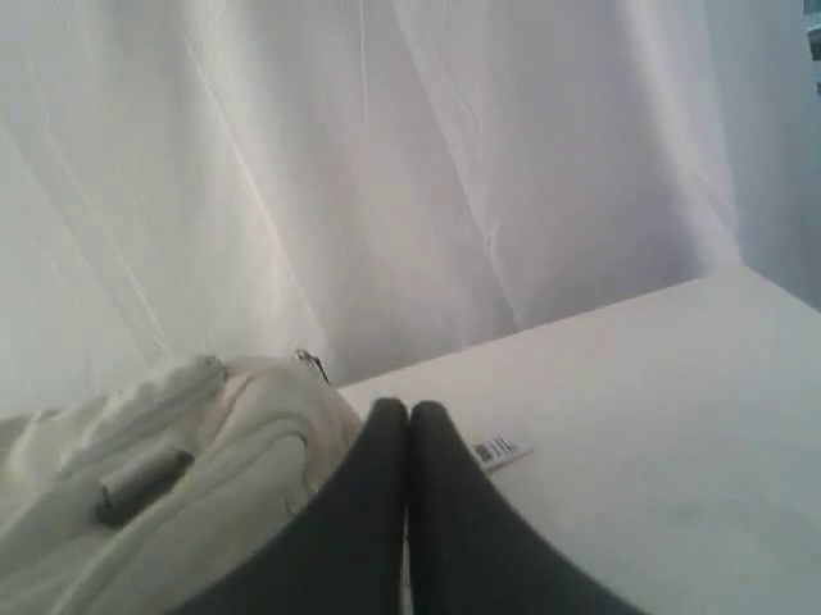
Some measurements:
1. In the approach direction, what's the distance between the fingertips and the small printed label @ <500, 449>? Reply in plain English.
Around 34.8cm to go.
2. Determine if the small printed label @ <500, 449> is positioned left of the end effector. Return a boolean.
false
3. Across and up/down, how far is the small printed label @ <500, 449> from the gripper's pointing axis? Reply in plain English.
Move 8.2cm right and 25.0cm down.
